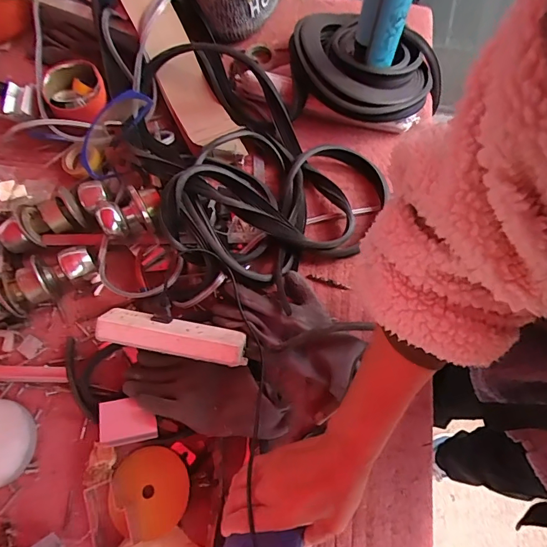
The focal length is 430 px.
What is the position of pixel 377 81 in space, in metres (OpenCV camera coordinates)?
(0.164, -0.303, 0.674)

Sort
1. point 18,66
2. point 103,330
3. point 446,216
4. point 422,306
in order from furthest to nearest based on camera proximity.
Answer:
point 18,66
point 103,330
point 422,306
point 446,216

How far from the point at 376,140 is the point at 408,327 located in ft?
1.525

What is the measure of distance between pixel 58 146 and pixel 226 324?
0.417 meters

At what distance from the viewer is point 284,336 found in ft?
1.886

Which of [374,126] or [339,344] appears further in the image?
[374,126]

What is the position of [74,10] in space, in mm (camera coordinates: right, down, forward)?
(-345, -454, 740)

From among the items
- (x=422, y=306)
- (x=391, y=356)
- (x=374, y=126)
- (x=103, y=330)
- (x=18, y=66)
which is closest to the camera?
(x=422, y=306)

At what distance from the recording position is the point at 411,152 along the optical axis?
0.315 metres

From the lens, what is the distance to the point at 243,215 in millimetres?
603

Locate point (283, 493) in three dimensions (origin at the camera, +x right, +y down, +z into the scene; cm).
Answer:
(1.0, 21.0, 40.9)

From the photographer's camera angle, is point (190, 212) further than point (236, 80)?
No

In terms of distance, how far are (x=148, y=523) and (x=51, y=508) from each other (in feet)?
0.418

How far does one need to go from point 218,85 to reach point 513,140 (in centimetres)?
63.0

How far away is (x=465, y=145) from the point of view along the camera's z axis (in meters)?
0.264

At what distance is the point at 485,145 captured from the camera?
0.732ft

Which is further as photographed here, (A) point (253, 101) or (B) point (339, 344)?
(A) point (253, 101)

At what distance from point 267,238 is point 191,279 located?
0.124m

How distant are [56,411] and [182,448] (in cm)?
18.0

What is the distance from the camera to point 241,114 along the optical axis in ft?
2.392

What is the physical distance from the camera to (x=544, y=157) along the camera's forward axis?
20.7cm

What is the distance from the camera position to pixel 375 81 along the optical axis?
2.215 feet

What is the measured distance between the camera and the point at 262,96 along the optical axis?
2.412ft
